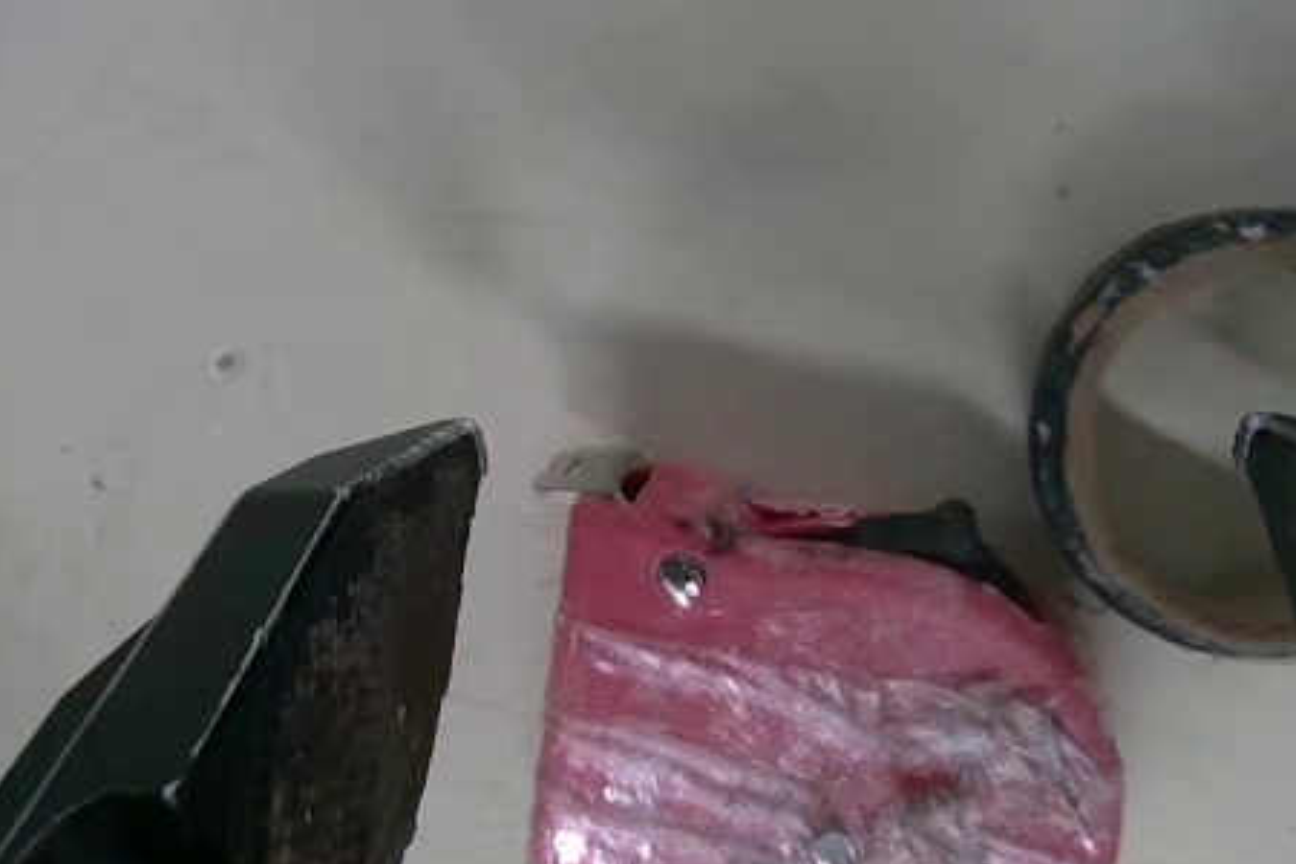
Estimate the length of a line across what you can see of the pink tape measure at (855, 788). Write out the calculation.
Actual size: about 5.3 cm
Edges: (542, 747), (1121, 823)
Size in the image = sqrt((1121 - 542)^2 + (823 - 747)^2) = 584 px
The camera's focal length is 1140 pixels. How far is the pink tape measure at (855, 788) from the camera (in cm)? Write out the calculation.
Depth = focal length * actual size / size in the image = 1140 * 5.3 / 584 = 10.3 cm
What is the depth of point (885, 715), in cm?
10.4
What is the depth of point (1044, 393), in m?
0.112
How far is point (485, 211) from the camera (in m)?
0.117
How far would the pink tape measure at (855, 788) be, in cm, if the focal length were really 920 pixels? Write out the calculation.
Depth = focal length * actual size / size in the image = 920 * 5.3 / 584 = 8.3 cm
